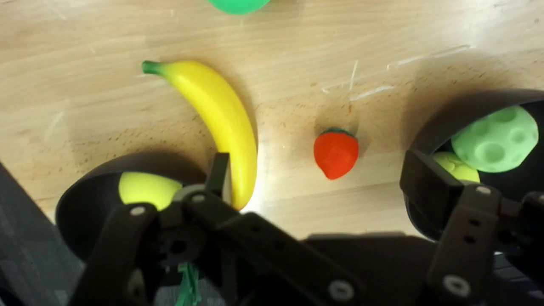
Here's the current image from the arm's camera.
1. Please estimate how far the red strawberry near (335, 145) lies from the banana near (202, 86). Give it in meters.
About 0.128 m
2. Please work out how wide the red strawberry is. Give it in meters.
About 0.043 m
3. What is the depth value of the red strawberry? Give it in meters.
About 0.287 m
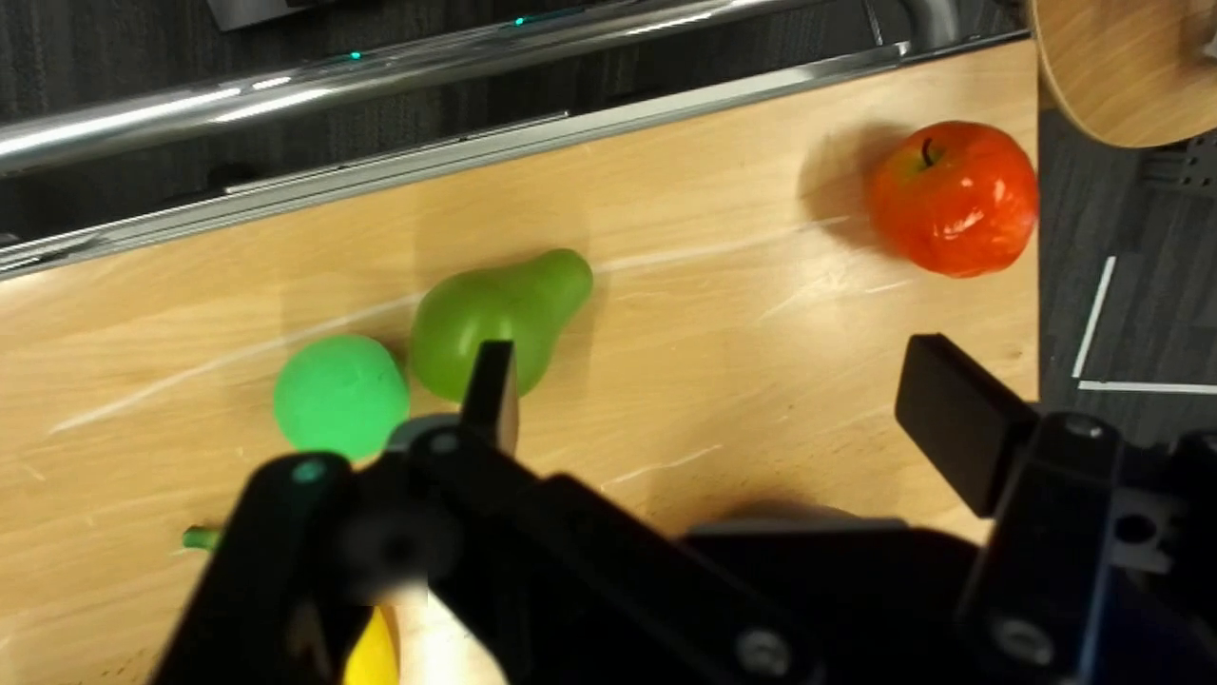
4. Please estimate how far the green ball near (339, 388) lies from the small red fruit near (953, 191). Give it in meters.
About 0.292 m
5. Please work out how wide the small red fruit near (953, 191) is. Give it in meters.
About 0.079 m
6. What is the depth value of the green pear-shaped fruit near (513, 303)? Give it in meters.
About 0.307 m
